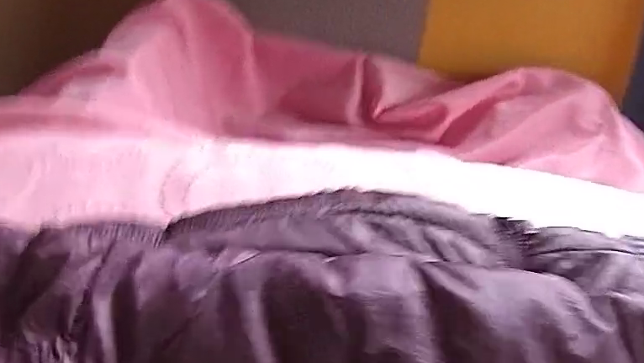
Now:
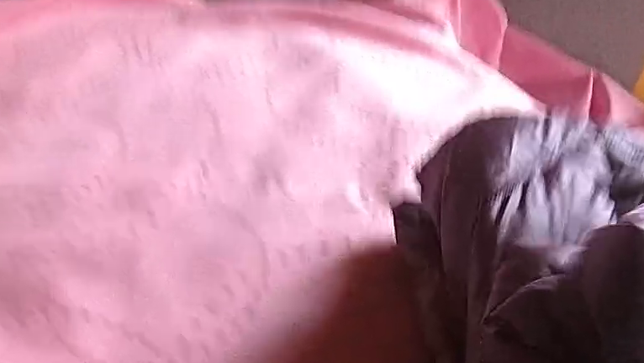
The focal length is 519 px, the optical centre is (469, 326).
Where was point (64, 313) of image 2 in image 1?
out of view
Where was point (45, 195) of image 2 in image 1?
out of view
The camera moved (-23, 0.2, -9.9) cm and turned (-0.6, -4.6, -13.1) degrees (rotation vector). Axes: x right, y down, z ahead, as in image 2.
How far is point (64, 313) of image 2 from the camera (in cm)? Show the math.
In image 1: out of view, so can't triangulate
Depth ≈ 16.7 cm
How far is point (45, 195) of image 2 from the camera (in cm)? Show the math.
In image 1: out of view, so can't triangulate
Depth ≈ 19.9 cm
